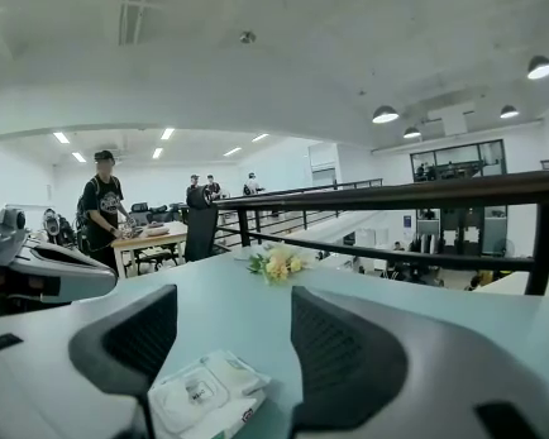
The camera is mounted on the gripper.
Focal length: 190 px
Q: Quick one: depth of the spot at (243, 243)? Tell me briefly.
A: Around 1.33 m.
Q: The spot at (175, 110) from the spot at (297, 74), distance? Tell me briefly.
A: 2.67 m or so.
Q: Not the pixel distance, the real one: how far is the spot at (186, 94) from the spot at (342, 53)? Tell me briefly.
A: Roughly 2.92 m.
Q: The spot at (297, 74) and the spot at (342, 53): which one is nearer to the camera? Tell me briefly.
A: The spot at (342, 53), I think.
